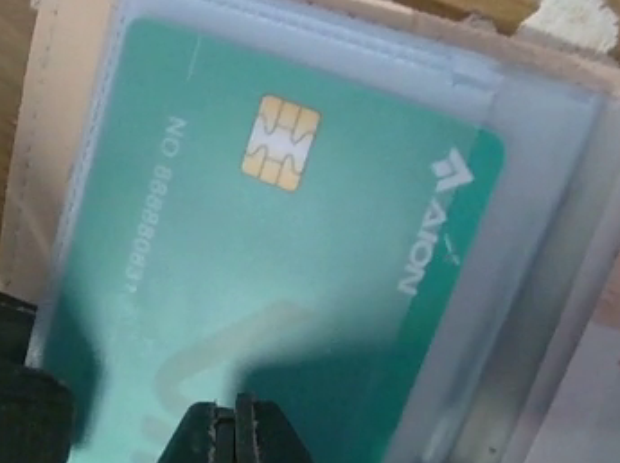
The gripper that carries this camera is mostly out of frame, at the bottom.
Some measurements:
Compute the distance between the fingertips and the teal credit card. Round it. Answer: About 3 centimeters
